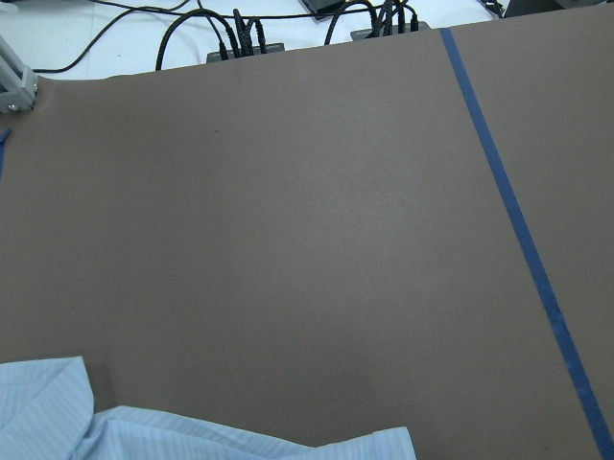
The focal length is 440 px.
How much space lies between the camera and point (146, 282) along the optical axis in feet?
1.04

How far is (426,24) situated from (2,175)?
472 mm

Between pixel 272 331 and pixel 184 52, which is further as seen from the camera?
pixel 184 52

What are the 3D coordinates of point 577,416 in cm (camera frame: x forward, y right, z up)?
(26.6, 16.2, -11.3)

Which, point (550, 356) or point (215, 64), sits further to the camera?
point (215, 64)

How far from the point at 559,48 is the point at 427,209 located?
209 millimetres

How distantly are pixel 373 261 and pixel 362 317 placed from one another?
4.2cm

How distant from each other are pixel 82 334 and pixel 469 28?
0.41 metres

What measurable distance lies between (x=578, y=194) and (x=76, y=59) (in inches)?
22.94

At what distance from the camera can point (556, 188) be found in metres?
0.33

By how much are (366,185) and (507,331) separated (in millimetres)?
143

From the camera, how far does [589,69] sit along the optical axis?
0.38 m

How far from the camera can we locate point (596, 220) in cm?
32.1

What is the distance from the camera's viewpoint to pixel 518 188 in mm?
336

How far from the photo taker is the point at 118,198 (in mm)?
349

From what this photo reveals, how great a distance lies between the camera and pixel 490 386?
10.88 inches

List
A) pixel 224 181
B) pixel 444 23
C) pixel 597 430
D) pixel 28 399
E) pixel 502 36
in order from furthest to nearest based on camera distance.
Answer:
pixel 444 23, pixel 502 36, pixel 224 181, pixel 28 399, pixel 597 430

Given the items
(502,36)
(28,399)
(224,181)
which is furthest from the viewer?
(502,36)

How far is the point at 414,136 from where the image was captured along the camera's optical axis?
361mm

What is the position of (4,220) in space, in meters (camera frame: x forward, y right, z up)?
(0.345, -0.237, 0.006)

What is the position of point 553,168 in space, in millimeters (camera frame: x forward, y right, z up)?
(342, 189, 47)

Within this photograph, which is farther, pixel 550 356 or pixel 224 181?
pixel 224 181

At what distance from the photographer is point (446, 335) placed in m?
0.29
